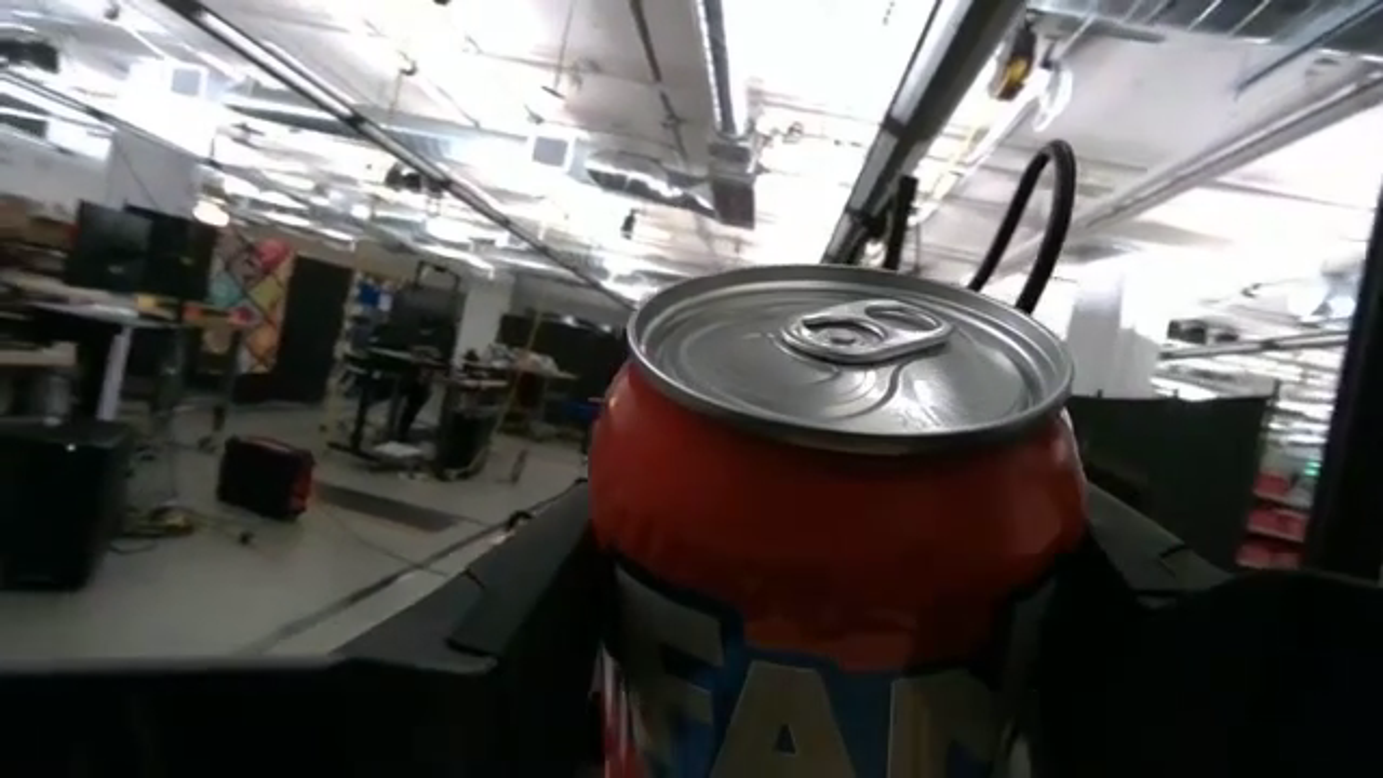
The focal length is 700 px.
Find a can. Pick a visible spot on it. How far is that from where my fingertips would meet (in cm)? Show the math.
Where the fingertips would meet: pixel (760, 516), depth ≈ 11.0 cm
Can: pixel (837, 485), depth ≈ 7.2 cm
Ahead = object depth - fingertip depth = 7.2 - 11.0 = -3.8 cm
Right of the fingertips ≈ 0.4 cm
Down from the fingertips ≈ -1.0 cm
Distance = √(ahead² + right² + down²) = √((-3.8)² + 0.4² + (-1.0)²) = 3.9 cm
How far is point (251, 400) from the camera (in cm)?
514.1
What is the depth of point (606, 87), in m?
4.43
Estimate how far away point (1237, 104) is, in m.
3.26
